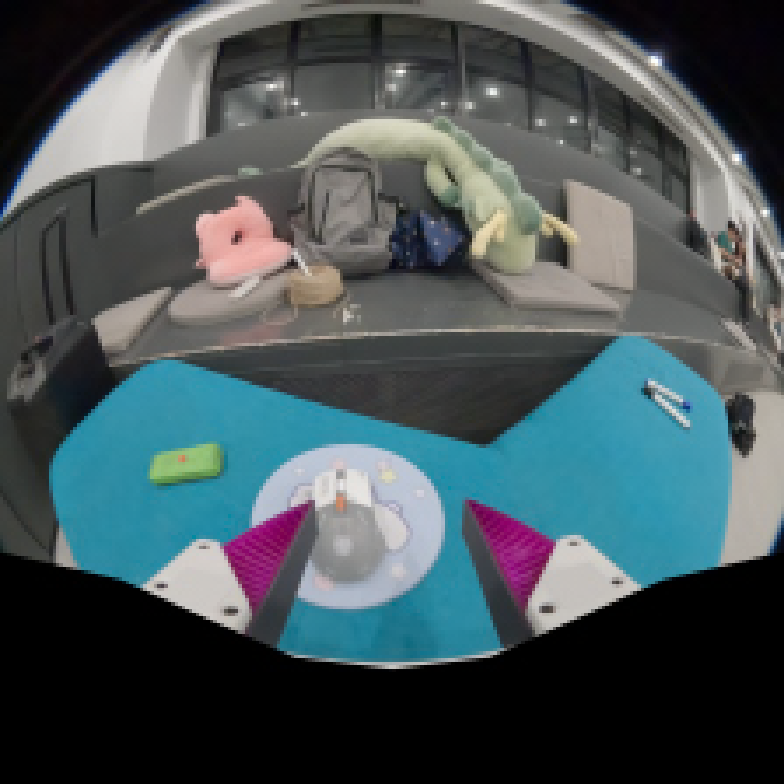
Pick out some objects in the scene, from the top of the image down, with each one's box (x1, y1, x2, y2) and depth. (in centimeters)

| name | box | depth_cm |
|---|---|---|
| green dinosaur plush toy | [294, 116, 578, 276] | 74.3 |
| gray backpack | [290, 147, 396, 276] | 82.3 |
| gray cushion | [564, 178, 637, 290] | 102.8 |
| pink neck pillow | [196, 196, 290, 287] | 86.4 |
| dark blue bag | [388, 210, 469, 270] | 90.8 |
| gray cushion | [472, 262, 620, 315] | 85.6 |
| gray cushion | [168, 270, 290, 326] | 70.6 |
| green case | [150, 444, 224, 486] | 31.2 |
| gray computer mouse | [312, 469, 388, 581] | 23.4 |

